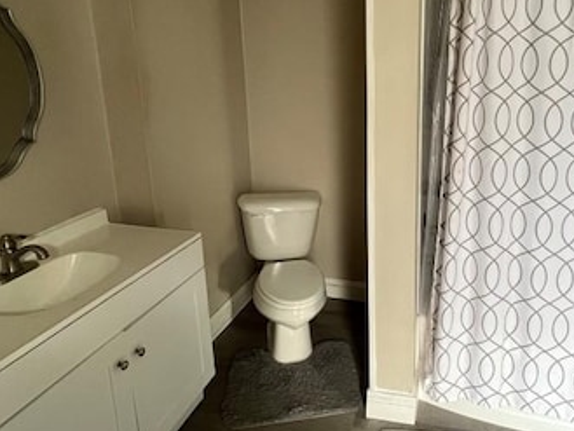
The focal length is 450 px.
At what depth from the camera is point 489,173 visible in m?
1.43

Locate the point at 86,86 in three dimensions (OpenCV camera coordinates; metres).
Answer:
(-0.74, -0.51, 1.87)

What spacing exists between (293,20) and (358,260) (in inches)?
56.7

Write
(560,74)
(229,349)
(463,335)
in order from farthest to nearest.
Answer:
(229,349) → (463,335) → (560,74)

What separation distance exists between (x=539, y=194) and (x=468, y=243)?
0.31m

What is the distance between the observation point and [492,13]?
1.27m

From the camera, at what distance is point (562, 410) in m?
1.63

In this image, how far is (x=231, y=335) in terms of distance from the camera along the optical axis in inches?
102

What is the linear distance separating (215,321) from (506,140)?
1.76m

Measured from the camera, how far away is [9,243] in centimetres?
160

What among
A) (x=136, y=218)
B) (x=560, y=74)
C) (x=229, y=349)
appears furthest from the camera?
(x=229, y=349)

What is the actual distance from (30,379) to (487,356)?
144 centimetres

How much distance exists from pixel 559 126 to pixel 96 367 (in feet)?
5.14

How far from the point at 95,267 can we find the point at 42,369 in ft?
1.52

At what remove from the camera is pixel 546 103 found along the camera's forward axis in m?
1.28

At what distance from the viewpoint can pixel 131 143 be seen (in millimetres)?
1957

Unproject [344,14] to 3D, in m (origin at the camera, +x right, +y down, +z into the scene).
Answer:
(0.31, -1.07, 2.27)

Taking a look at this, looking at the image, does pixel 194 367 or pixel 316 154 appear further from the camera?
pixel 316 154

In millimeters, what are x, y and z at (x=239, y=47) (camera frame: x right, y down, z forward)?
(-241, -945, 2510)

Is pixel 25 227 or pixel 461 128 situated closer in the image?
pixel 461 128

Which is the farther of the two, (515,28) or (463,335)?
(463,335)

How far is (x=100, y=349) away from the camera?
1477 mm

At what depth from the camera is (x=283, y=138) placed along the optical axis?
104 inches
